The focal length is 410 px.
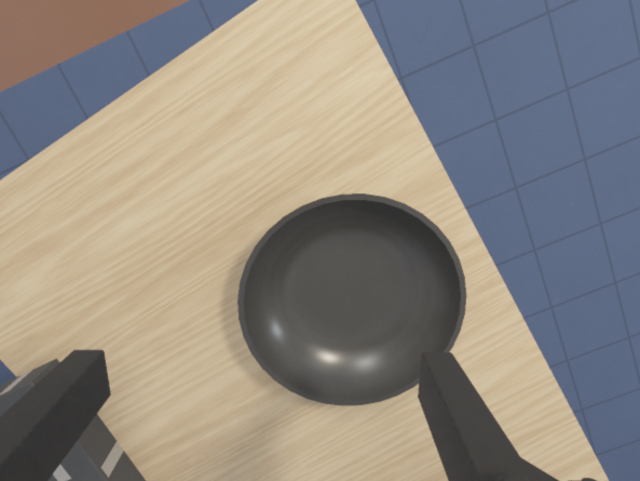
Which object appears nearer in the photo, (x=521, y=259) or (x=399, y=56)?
(x=399, y=56)

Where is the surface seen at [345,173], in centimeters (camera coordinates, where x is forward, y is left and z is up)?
(22.1, -1.4, 3.6)

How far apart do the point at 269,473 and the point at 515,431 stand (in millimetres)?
163

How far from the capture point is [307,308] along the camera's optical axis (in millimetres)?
237

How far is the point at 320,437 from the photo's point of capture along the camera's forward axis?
10.44 inches

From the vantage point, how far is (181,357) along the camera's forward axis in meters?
0.25

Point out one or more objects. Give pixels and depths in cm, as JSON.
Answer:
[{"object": "bowl", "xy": [351, 298], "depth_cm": 23.6}, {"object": "box", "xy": [86, 461], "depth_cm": 23.4}]

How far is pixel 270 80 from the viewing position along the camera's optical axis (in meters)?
0.21

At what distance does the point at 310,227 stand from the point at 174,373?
4.94 inches

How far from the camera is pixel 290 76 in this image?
207 mm

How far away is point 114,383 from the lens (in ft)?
0.82

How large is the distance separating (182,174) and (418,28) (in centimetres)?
14.2

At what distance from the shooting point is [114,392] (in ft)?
0.82

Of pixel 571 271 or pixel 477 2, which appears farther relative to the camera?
pixel 571 271

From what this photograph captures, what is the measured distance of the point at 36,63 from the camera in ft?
3.06

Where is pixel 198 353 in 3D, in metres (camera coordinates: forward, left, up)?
(0.246, 0.074, -0.068)

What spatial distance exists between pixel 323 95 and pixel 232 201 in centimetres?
7.4
